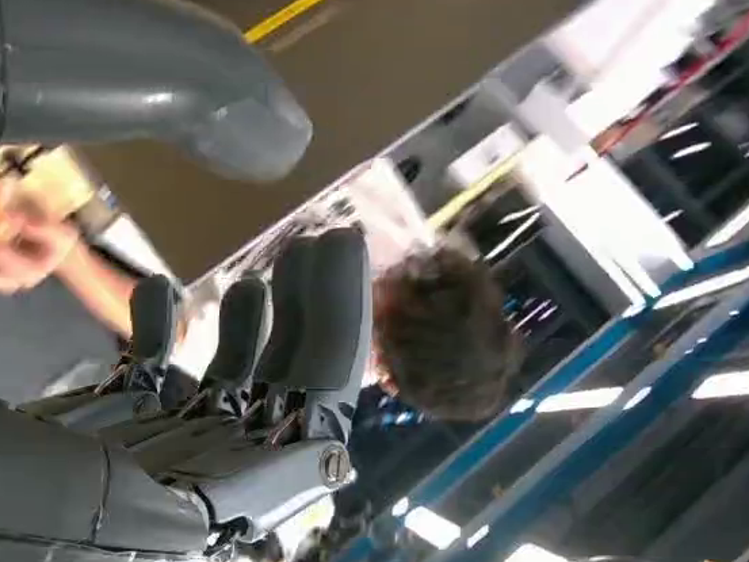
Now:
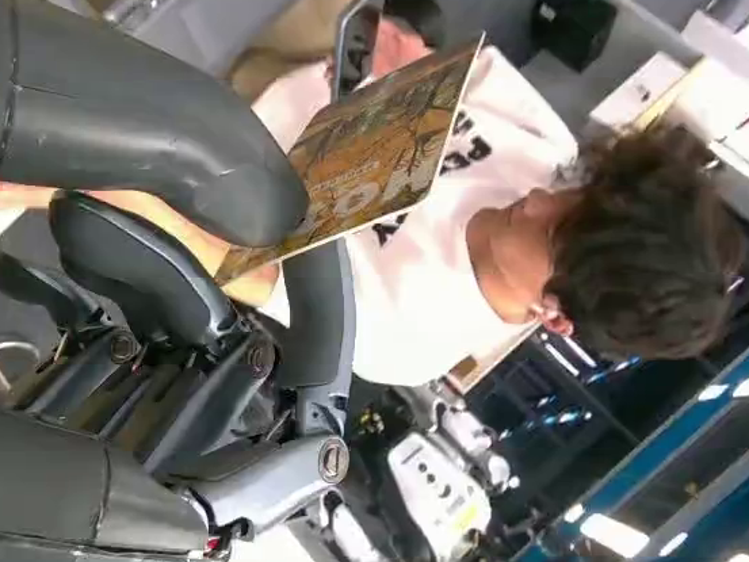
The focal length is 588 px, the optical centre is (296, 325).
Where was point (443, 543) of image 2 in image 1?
[291, 538]
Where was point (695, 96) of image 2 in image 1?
[530, 164]
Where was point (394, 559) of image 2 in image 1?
[247, 552]
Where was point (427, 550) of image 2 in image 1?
[276, 543]
